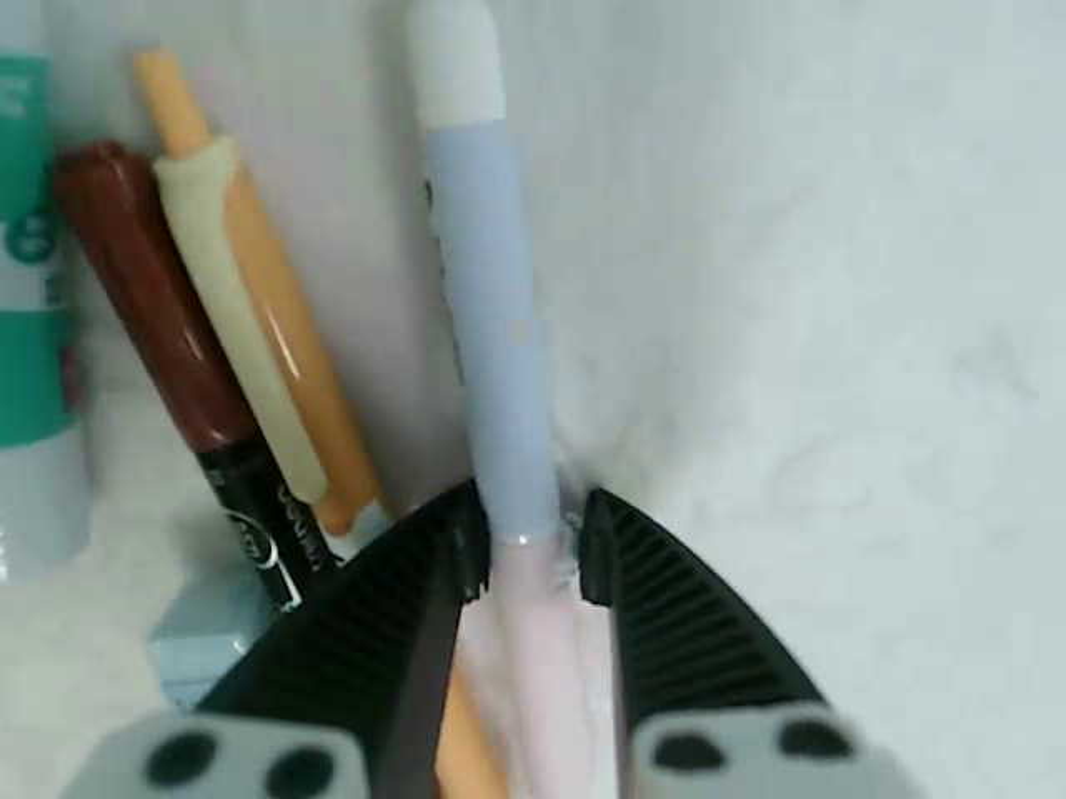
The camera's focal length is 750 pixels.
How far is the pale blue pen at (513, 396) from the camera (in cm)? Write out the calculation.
Real size ~ 1.3 cm
Opposite edges: (467, 404), (547, 392)
Size in the image = sqrt((547 - 467)**2 + (404 - 392)**2) = 81 px
Distance = focal length * real size / size in the image = 750 * 1.3 / 81 = 12.0 cm
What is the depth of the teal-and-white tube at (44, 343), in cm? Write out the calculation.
Real size ~ 8.8 cm
Opposite edges: (44, 50), (44, 570)
Size in the image = 570 - 50 = 520 px
Distance = focal length * real size / size in the image = 750 * 8.8 / 520 = 12.7 cm
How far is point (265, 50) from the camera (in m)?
0.121
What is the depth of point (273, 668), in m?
0.089
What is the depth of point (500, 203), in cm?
11.5
